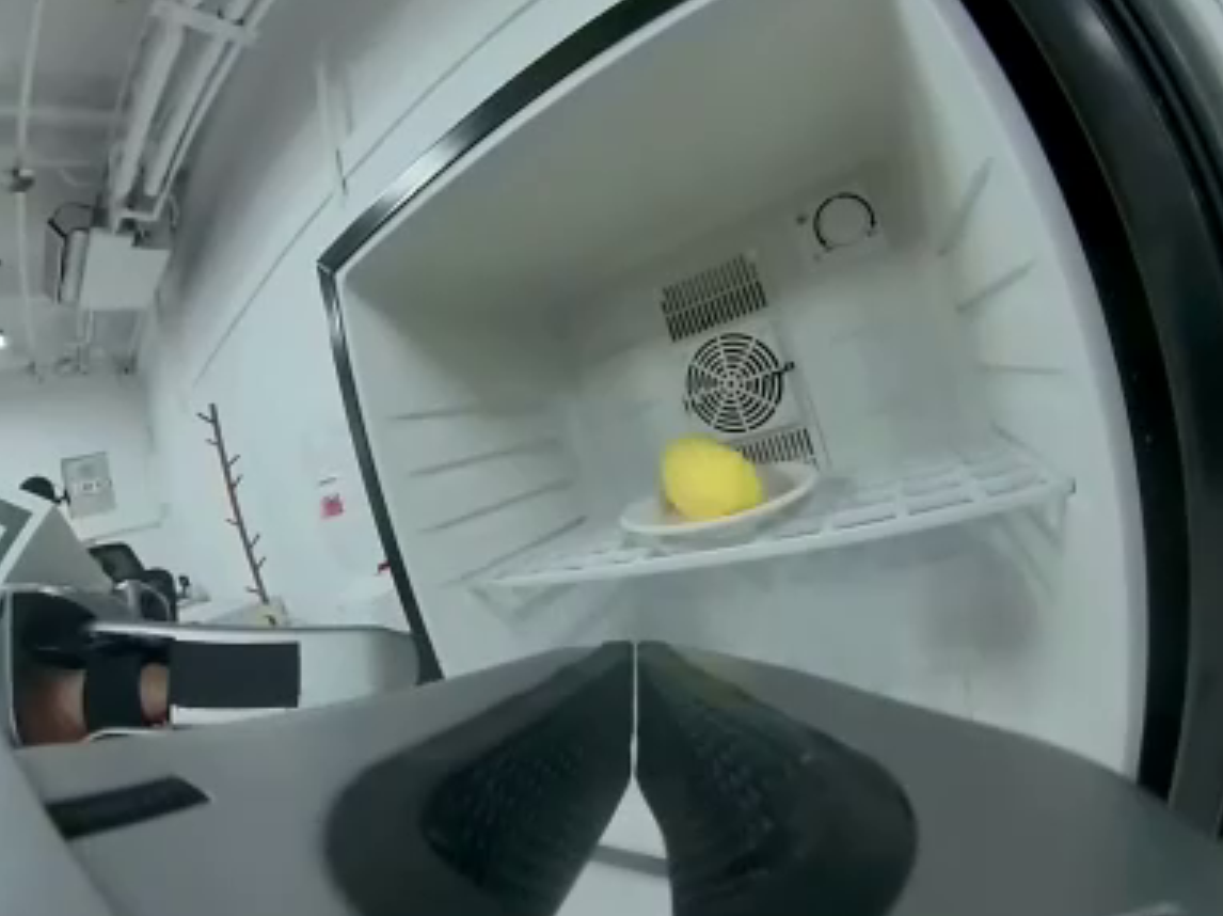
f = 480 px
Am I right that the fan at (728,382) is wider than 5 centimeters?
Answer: Yes.
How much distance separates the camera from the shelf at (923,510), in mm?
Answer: 195 millimeters.
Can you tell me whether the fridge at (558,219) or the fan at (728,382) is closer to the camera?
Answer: The fridge.
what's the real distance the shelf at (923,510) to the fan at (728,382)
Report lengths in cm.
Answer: 20.8 centimeters.
